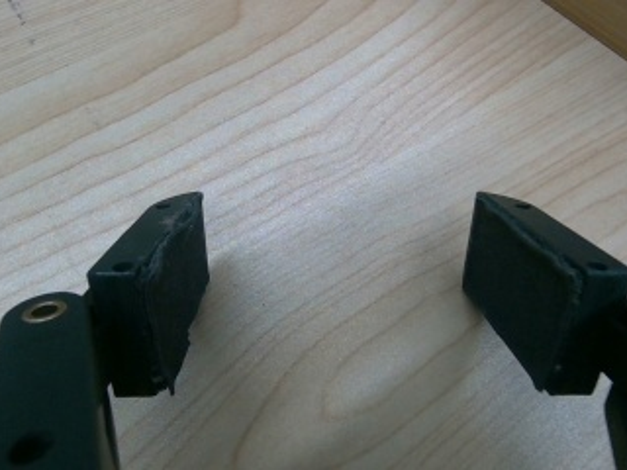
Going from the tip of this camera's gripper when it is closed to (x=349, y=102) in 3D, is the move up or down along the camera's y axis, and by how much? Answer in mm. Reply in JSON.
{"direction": "up", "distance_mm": 42}

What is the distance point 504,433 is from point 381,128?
84 millimetres

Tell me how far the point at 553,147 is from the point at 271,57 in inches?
3.56

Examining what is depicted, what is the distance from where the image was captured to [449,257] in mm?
108

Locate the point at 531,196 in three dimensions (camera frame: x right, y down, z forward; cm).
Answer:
(6.0, -1.0, 11.7)

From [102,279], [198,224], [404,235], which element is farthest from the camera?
[404,235]

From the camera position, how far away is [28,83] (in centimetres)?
13.1

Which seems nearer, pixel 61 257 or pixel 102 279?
pixel 102 279

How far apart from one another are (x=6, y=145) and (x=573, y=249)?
5.63 inches

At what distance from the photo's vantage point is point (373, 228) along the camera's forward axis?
11.1 centimetres

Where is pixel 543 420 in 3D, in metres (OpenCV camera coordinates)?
(0.050, 0.040, 0.092)

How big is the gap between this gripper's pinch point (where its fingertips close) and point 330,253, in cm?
0.6

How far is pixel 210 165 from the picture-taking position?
0.119m

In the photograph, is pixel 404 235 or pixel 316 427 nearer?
pixel 316 427

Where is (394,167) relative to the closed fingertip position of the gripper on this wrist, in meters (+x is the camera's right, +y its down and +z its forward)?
(0.014, -0.021, 0.008)

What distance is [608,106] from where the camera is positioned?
0.430 feet

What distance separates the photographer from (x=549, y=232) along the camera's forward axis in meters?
0.074

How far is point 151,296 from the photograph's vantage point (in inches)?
2.58

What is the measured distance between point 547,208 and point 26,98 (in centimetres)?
15.6

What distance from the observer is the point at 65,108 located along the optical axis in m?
0.127

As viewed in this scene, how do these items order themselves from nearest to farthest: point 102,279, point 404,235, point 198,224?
point 102,279 → point 198,224 → point 404,235

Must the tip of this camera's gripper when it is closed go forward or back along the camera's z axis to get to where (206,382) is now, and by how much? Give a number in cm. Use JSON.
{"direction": "back", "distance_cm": 1.8}

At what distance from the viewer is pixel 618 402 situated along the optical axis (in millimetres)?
62

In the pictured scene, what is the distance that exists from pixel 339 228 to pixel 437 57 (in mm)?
71

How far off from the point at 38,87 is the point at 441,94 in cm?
12.6

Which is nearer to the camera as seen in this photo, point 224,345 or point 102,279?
point 102,279

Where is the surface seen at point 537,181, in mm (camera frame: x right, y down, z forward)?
(62, -15, 119)
